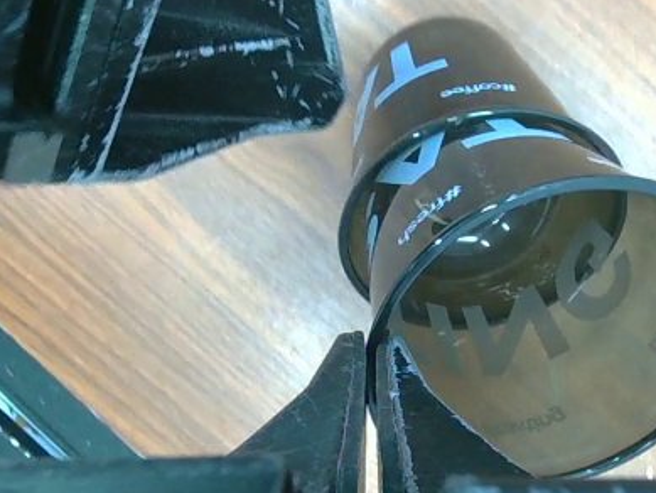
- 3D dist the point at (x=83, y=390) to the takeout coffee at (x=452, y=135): 23.2 centimetres
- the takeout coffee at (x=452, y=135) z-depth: 16.8 centimetres
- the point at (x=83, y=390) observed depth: 32.0 centimetres
